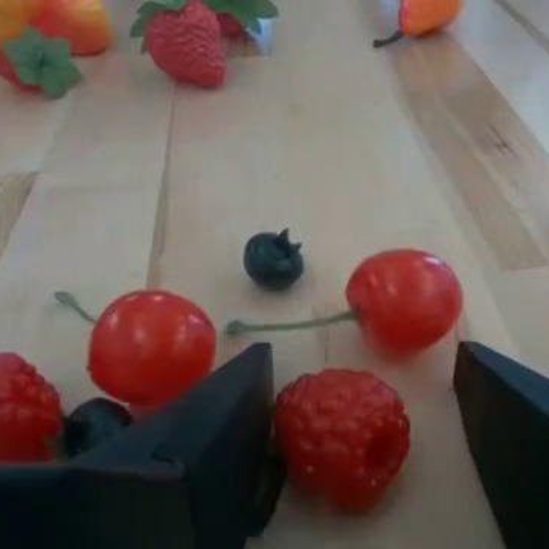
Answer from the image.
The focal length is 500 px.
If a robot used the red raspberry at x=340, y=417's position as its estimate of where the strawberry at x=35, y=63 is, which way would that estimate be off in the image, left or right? right
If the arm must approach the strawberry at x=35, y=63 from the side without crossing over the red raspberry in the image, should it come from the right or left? left
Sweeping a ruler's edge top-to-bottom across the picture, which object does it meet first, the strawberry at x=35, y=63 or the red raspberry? the strawberry
